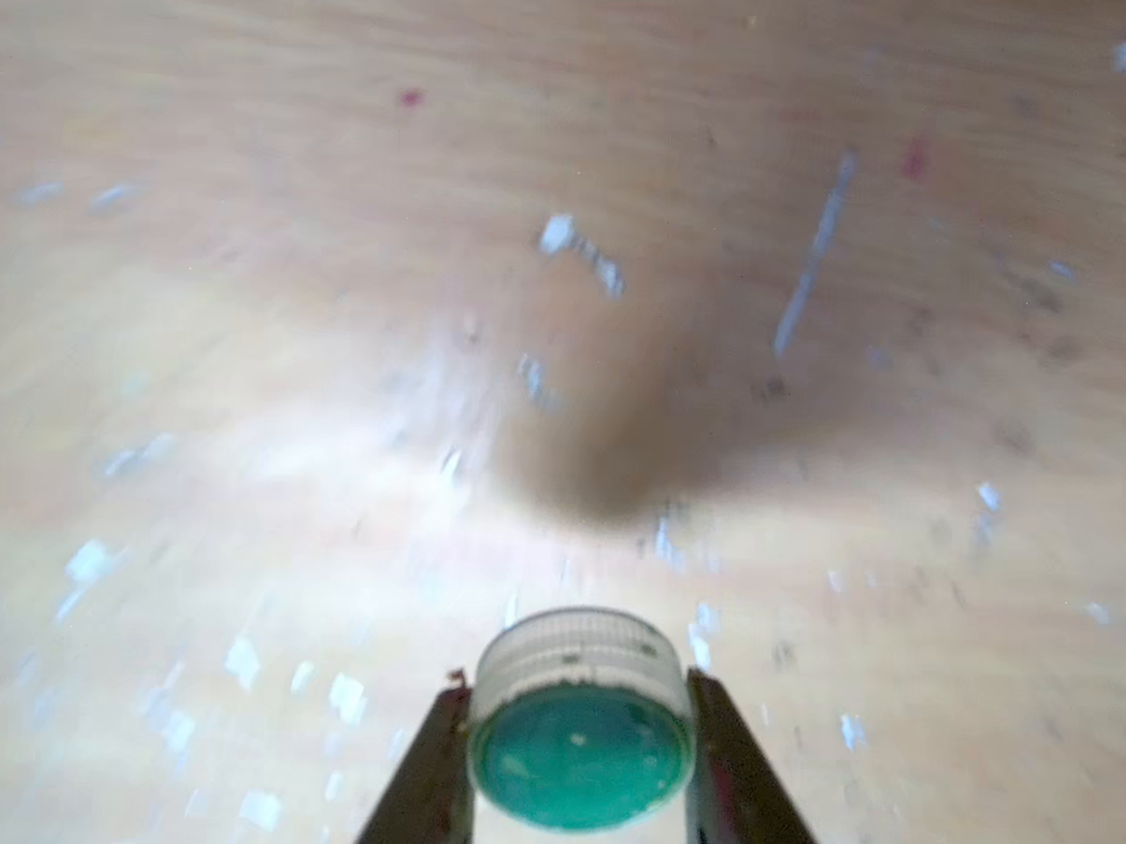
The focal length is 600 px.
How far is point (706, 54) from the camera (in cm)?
8.5
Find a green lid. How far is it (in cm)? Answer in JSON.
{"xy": [582, 755], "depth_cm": 7.9}
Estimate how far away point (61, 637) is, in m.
0.131
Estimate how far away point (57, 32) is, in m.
0.084
